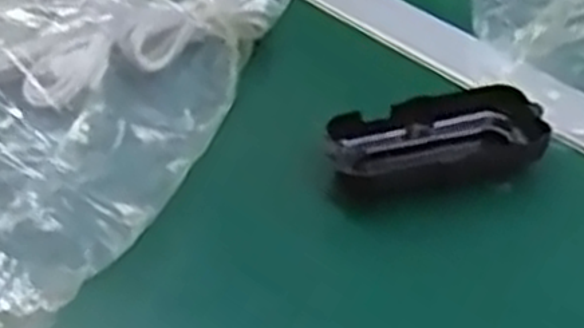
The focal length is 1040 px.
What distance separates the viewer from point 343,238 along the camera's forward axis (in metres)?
0.546

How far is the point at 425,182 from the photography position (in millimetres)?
533

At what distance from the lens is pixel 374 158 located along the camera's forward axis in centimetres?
54.4

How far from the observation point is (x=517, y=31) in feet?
2.016

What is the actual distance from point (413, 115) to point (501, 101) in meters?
0.048

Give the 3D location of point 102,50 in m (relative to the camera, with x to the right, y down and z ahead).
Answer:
(-0.108, -0.065, 0.594)

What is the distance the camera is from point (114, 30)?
597 mm

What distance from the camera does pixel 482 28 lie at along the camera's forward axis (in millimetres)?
625

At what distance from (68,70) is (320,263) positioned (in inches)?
7.04

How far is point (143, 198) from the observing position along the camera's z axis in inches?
20.18

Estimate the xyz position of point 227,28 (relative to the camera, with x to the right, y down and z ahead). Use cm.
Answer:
(-3.7, -7.6, 59.1)

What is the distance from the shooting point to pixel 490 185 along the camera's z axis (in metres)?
0.534

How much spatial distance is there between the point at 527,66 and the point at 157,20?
0.209 metres

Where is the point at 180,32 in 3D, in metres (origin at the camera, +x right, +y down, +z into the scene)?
(-0.065, -0.076, 0.608)

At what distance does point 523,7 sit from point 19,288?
34.8 centimetres

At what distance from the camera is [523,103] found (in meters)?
0.549
